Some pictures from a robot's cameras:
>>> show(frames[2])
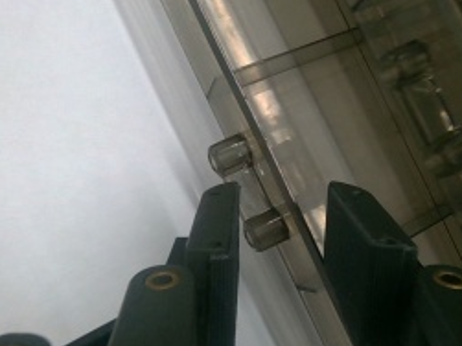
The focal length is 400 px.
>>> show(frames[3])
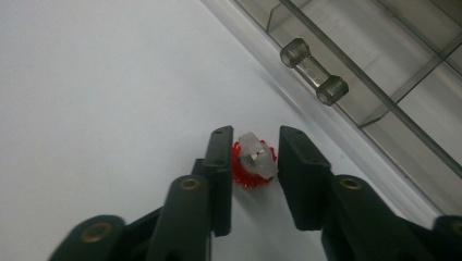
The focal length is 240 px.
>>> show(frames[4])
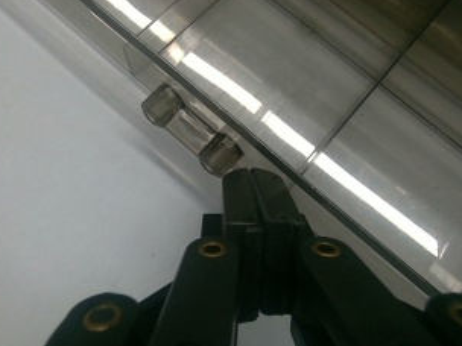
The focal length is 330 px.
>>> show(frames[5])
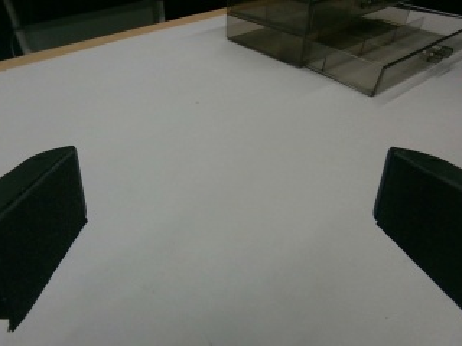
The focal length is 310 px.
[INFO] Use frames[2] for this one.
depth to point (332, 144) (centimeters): 14.1
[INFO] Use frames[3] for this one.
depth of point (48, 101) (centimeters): 11.5
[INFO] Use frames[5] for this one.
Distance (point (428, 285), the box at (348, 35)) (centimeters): 36.6
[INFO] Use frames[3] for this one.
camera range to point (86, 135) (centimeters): 11.2
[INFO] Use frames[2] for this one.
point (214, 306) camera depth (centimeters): 6.6
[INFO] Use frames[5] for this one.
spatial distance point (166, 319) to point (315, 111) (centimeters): 22.9
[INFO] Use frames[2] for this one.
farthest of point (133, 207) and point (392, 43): point (133, 207)
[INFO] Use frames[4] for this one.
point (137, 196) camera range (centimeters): 11.3
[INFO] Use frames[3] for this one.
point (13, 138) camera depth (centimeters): 11.0
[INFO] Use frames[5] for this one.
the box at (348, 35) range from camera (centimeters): 43.3
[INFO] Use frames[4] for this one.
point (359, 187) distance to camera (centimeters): 12.5
